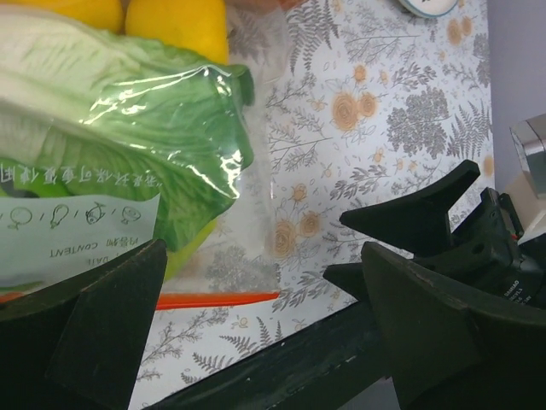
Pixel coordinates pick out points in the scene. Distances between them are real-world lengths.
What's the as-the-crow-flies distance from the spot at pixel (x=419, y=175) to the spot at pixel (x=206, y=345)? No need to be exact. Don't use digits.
thirty-seven centimetres
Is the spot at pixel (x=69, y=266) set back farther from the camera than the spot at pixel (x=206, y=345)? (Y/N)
N
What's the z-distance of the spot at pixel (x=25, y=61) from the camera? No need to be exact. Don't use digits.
fifteen centimetres
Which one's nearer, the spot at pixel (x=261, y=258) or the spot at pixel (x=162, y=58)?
the spot at pixel (x=162, y=58)
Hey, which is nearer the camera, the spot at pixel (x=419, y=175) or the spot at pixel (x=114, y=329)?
the spot at pixel (x=114, y=329)
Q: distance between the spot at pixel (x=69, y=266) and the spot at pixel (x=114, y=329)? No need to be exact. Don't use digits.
eleven centimetres
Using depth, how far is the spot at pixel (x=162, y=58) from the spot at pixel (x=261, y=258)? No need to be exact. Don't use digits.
twenty-two centimetres
